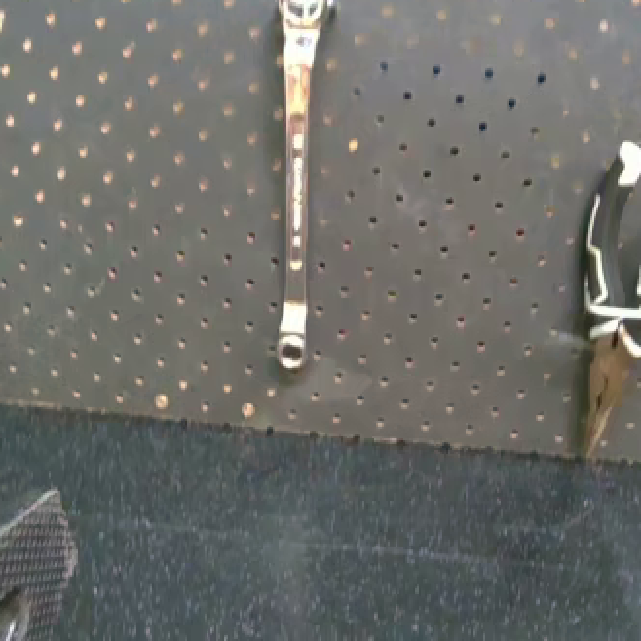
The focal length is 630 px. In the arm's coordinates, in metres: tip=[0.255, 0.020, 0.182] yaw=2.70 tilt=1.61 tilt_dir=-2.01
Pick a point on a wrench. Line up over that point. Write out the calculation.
Wrench: pixel (299, 172)
Spot straight below the gripper: below the image
Offset right in the image: about -0.046 m
Offset up in the image: about 0.235 m
Image right, in the arm's axes = (cos(yaw), sin(yaw)) = (cos(2.70), sin(2.70)) = (-0.904, 0.427)
Image up, in the arm's axes = (-sin(yaw), cos(yaw)) = (-0.427, -0.904)
Move = offset right * image right + offset up * image up = -0.046 * (-0.904, 0.427) + 0.235 * (-0.427, -0.904) = (-0.059, -0.232) m
New position = tip + move = (0.255, 0.020) + (-0.059, -0.232) = (0.196, -0.212) m
Distance to move = sqrt((-0.059)^2 + (-0.232)^2) = 0.239 m
Lined up to begin with (within 0.02 m)? 0.239 >= 0.02, so no
